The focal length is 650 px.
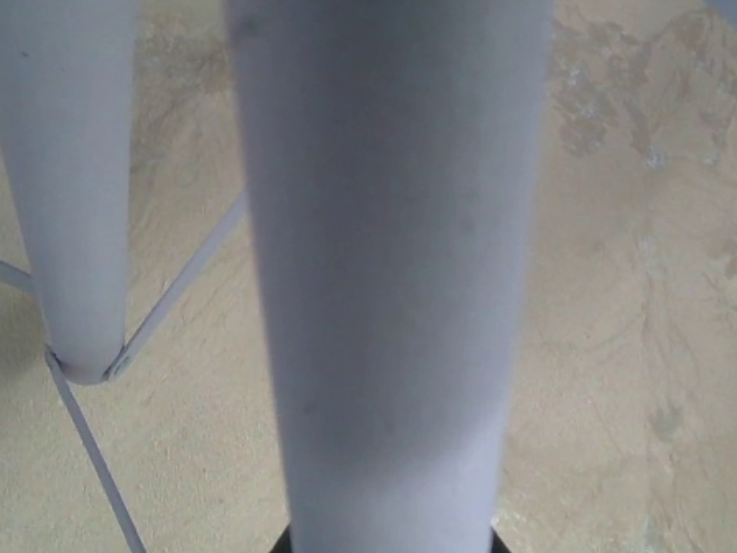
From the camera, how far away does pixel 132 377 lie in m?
0.228

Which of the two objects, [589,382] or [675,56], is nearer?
[589,382]

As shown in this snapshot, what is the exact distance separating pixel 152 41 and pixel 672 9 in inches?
14.32

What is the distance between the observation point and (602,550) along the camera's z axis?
26.8 centimetres

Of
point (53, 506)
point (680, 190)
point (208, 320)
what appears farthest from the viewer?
point (680, 190)

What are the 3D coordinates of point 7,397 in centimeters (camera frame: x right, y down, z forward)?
(-11.9, 4.0, 21.1)

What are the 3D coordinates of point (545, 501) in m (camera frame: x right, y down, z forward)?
(0.075, 0.095, 0.267)

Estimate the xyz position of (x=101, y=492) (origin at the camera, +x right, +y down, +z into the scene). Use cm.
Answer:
(-8.8, 7.1, 21.0)

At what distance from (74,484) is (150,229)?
0.097 m

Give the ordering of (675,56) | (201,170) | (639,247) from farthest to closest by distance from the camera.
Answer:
(675,56)
(639,247)
(201,170)

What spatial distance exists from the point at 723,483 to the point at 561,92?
227 mm

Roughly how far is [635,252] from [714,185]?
0.312 ft

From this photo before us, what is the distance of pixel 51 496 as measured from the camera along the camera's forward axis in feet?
0.671

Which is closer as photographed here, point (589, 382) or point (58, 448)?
point (58, 448)

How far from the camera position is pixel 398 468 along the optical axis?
4.4 centimetres

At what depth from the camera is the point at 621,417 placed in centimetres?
29.9

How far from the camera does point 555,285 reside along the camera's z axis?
1.035 feet

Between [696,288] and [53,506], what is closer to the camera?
[53,506]

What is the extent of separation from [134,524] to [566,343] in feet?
0.664

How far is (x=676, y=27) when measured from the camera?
0.447 metres

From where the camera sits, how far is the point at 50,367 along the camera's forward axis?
217 mm

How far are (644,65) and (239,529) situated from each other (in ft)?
1.218

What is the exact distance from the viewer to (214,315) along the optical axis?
24.8 centimetres
